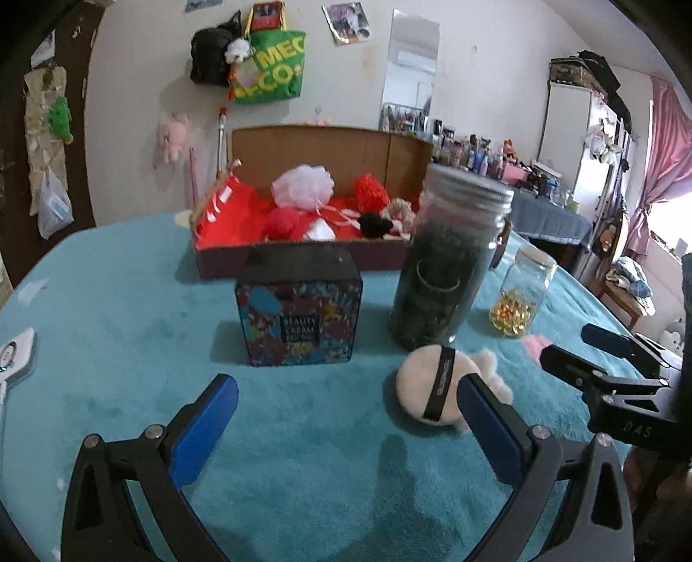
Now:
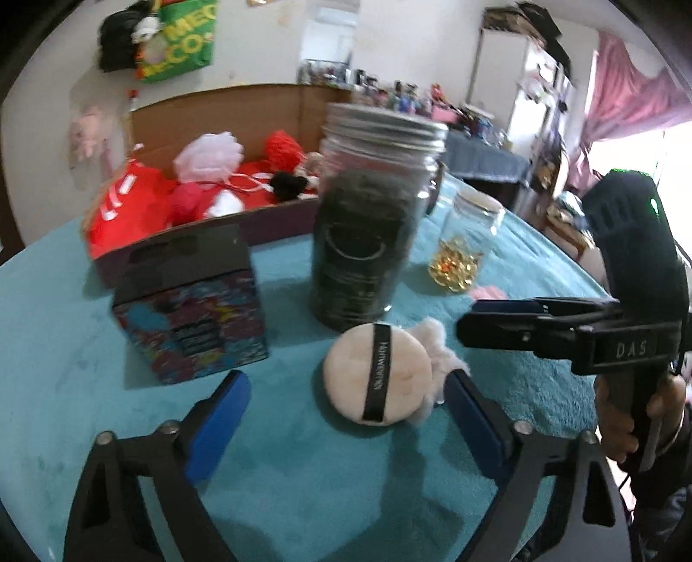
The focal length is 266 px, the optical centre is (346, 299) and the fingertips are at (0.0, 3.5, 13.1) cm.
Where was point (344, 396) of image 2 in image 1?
[410, 397]
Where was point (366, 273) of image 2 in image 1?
[442, 303]
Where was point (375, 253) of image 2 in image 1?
[452, 287]
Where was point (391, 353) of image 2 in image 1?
[453, 369]
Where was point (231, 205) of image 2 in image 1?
[326, 232]
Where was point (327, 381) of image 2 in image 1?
[398, 384]
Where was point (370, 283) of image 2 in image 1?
[443, 312]
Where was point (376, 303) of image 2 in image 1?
[445, 330]
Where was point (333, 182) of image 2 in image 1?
[424, 227]
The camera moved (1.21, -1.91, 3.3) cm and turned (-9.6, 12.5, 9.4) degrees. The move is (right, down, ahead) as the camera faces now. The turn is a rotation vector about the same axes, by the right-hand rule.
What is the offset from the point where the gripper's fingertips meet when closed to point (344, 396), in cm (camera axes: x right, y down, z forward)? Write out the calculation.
Same point in image 1: (410, 397)
Lens distortion: small
With the camera's turn undone = (410, 397) rotated by (9.6, -12.5, -9.4) degrees = (360, 341)
Parallax in y = 341 - 396 = -55 px
Pixels from centre = 341 - 299 = 42 px
Depth = (focal length * move down - pixels from centre * move ahead) / parallax = (266 * (-1.91) - 42 * 3.3) / (-55) = (-508.06 - 138.6) / (-55) = -646.66 / (-55) = 11.8 cm
Right of the camera ≈ -0.1 cm
Down from the camera ≈ 4.5 cm
Offset = (right, down, depth) - fingertips = (-0.1, 4.5, 11.8) - (0.0, 3.5, 13.1) = (-0.1, 1.0, -1.3) cm
Is that point where the fingertips would close? yes
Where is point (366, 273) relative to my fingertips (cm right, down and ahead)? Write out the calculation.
Same point in image 1: (442, 303)
Lens distortion: small
With the camera's turn undone = (442, 303) rotated by (9.6, -12.5, -9.4) degrees = (377, 248)
Parallax in y = 248 - 273 = -25 px
Pixels from centre = 248 - 299 = -51 px
Depth = (focal length * move down - pixels from centre * move ahead) / parallax = (266 * (-1.91) - (-51) * 3.3) / (-25) = (-508.06 - (-168.3)) / (-25) = -339.76 / (-25) = 13.6 cm
Right of the camera = (x - centre x) * depth / focal length = (366 - 346) * 13.6 / 266 = 1.0 cm
Down from the camera = (y - centre y) * depth / focal length = (273 - 299) * 13.6 / 266 = -1.3 cm
Offset = (right, down, depth) - fingertips = (1.0, -1.3, 13.6) - (0.0, 3.5, 13.1) = (1.0, -4.8, 0.5) cm
Is that point where the fingertips would close? no
